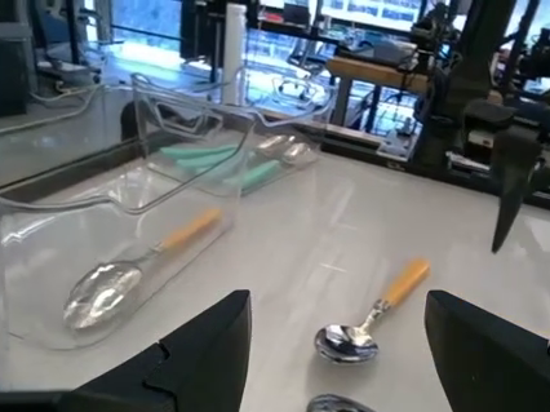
the binned orange spoon at 136,264 distance from viewpoint (cm): 34.0
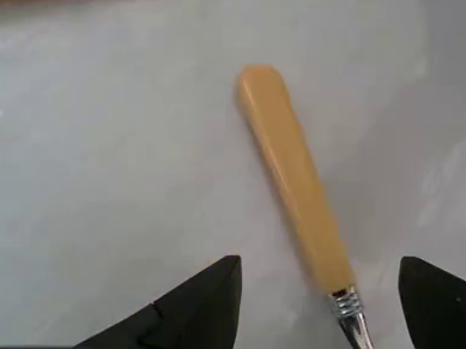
the orange-handled spoon at 292,187 distance from viewpoint (cm): 13.6
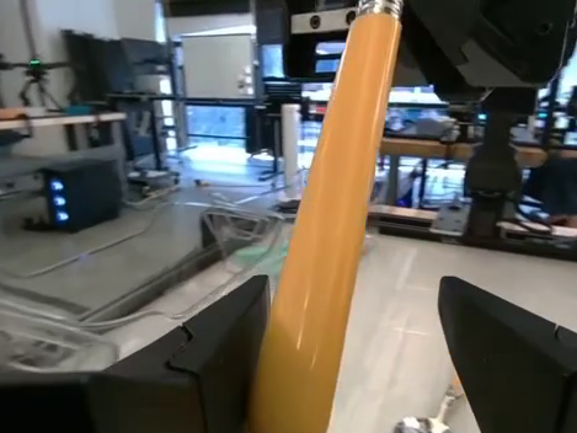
the handle at 322,234 distance from viewpoint (cm): 8.5
